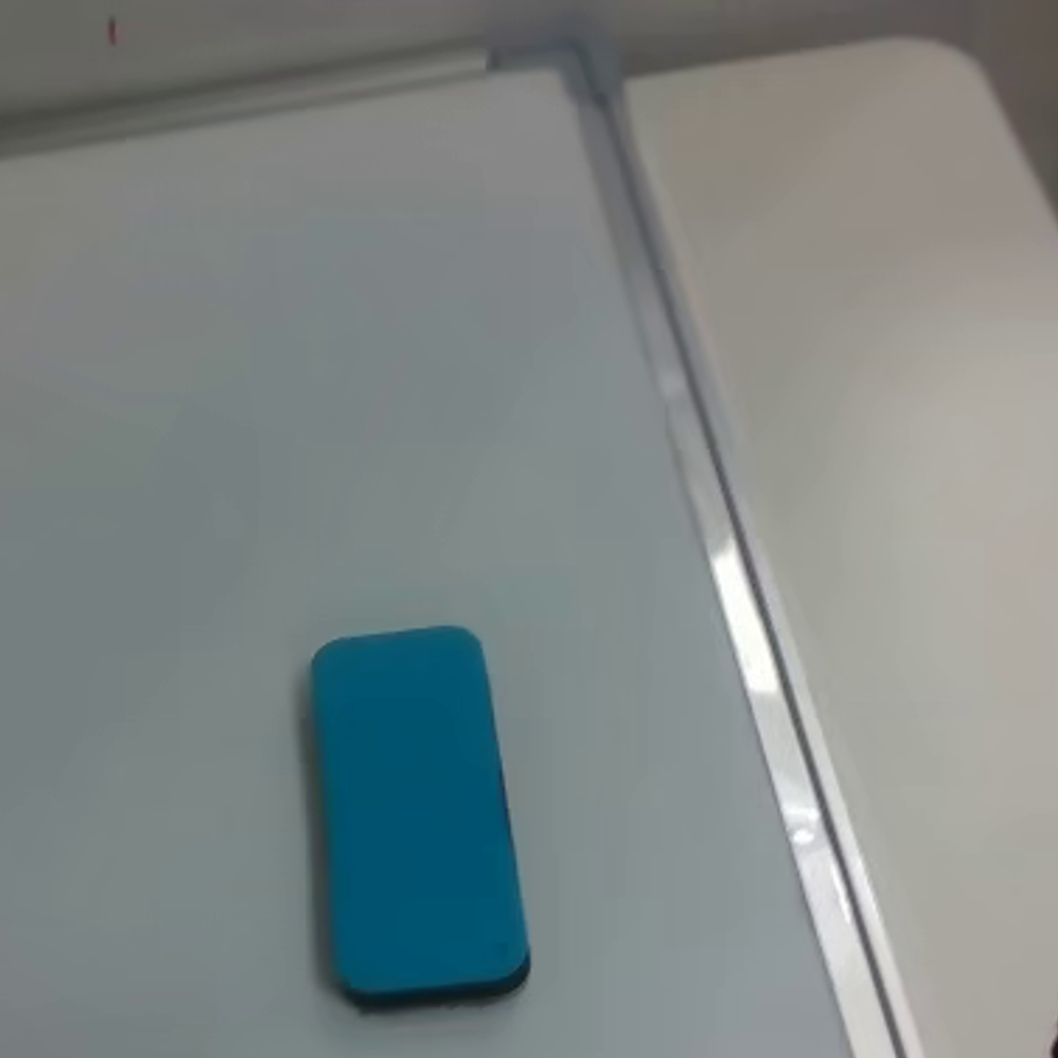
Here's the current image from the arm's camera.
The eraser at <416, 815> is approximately 5.2 cm in width.
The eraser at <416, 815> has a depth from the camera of 47.1 cm.
